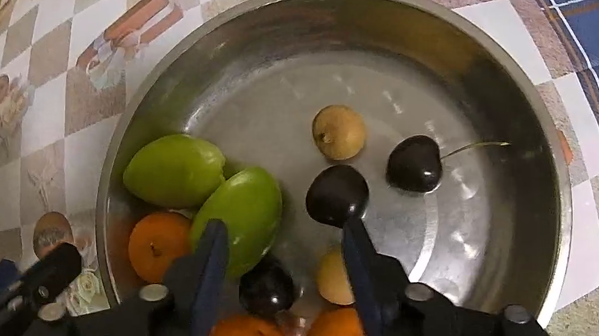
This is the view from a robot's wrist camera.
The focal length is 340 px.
Compare the steel bowl at (248, 83) with the small yellow-brown round fruit at (338, 128): which one is closer to the camera? small yellow-brown round fruit
Estimate the camera's range to the green fruit at (176, 171). Answer in centimeters. 16.3
The small yellow-brown round fruit at (338, 128) width, in centimeters? 2.5
